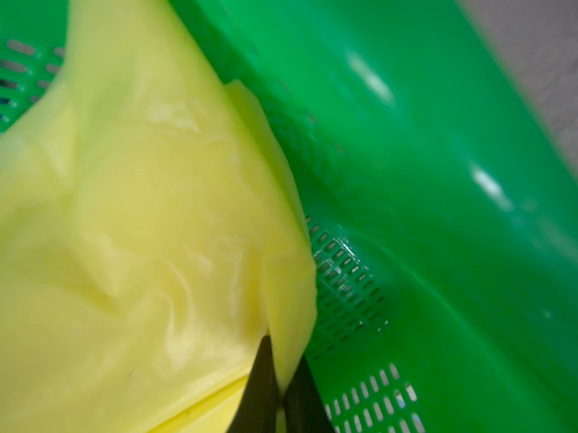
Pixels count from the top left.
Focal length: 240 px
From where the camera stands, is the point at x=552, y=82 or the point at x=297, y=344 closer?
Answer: point at x=297, y=344
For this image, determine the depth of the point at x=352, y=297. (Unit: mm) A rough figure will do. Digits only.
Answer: 158
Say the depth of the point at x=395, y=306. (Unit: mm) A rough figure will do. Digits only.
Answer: 159
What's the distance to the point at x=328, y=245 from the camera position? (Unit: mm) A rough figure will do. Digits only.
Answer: 147
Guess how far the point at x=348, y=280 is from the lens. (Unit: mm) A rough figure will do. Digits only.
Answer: 155
